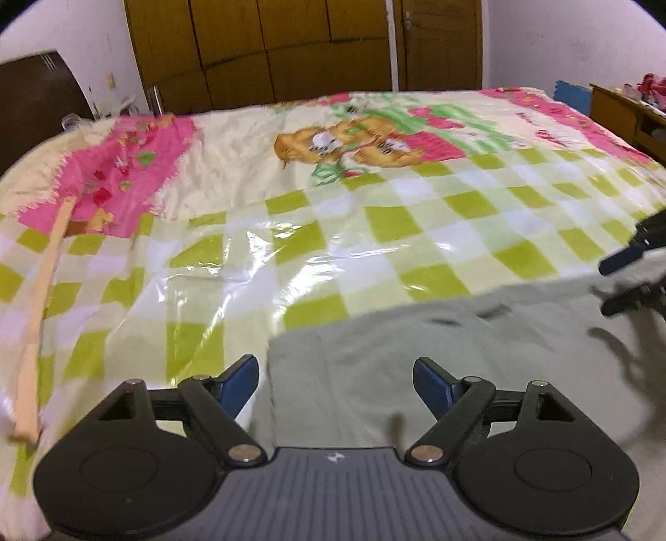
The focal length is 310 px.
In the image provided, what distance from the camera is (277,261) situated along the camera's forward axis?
30.8cm

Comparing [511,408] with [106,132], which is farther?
[106,132]

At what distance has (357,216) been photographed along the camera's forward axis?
350mm

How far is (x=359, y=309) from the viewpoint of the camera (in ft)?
0.854

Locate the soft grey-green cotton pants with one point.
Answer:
(437,354)

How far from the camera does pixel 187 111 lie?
1.633 m

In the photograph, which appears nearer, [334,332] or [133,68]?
[334,332]

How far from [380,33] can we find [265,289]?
7.030 ft

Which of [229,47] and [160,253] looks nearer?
[160,253]

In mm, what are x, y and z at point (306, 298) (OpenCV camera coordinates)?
(-25, 10, 275)

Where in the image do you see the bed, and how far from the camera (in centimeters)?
(374, 232), 32.9 centimeters

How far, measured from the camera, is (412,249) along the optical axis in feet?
1.001

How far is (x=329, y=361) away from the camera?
227mm

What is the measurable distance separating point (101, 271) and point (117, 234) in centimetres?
8.8

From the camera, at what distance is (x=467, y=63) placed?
2.134m

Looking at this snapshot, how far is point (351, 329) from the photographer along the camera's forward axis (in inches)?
9.65

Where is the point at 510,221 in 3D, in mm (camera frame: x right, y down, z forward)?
(211, -80, 323)

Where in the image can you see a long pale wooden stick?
(40, 316)

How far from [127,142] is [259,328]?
700mm

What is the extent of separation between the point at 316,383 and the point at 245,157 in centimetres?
50.8
